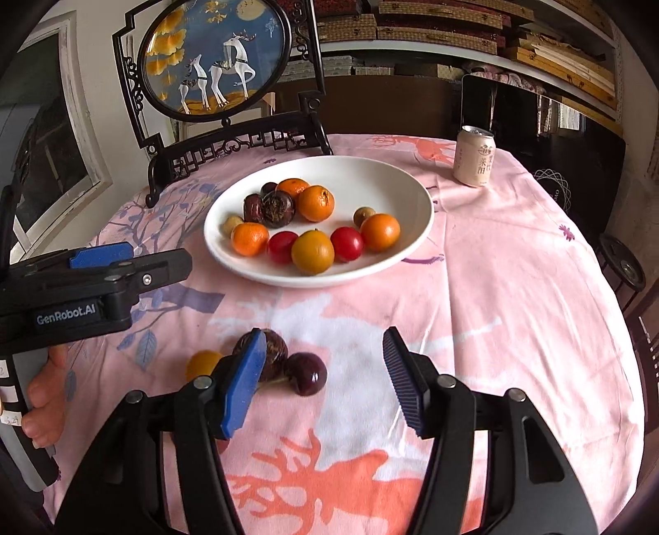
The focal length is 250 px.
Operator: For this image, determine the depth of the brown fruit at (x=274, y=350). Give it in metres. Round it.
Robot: 0.17
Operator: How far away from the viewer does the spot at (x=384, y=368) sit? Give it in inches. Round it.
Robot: 6
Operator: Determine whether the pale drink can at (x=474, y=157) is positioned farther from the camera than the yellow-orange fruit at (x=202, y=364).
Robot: yes
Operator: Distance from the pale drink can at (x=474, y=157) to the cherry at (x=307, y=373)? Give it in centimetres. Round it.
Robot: 37
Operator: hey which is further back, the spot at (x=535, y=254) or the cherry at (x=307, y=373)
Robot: spot at (x=535, y=254)
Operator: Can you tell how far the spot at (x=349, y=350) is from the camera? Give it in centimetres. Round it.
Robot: 18
